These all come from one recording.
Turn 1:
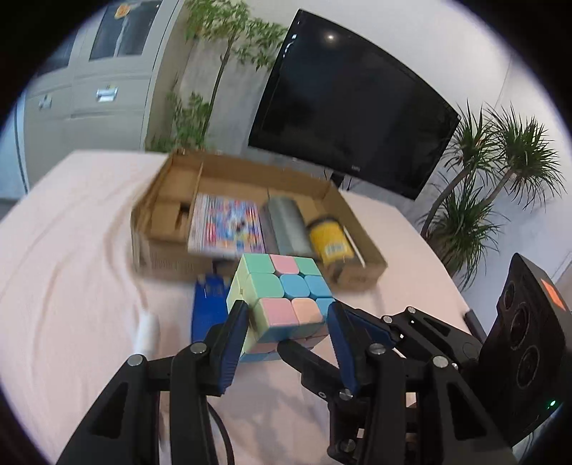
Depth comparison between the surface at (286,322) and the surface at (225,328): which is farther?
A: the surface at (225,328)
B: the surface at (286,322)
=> B
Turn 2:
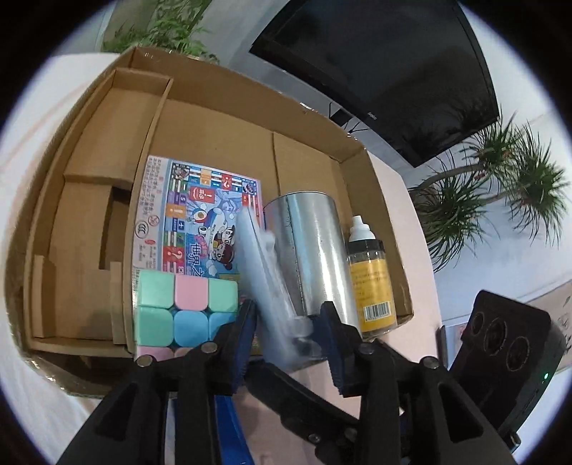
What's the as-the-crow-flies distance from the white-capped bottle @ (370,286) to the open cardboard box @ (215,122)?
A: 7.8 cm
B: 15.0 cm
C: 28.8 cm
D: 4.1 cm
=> C
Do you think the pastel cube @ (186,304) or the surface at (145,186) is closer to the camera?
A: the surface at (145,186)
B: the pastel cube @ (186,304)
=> B
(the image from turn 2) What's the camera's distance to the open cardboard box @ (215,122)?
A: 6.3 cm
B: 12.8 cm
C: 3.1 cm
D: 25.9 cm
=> D
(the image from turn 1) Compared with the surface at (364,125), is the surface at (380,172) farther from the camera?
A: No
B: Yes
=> B
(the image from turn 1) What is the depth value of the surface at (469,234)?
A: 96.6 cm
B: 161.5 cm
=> A
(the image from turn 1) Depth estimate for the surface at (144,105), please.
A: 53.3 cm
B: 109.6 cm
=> A
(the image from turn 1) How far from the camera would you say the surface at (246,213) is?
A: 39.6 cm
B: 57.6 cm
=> A
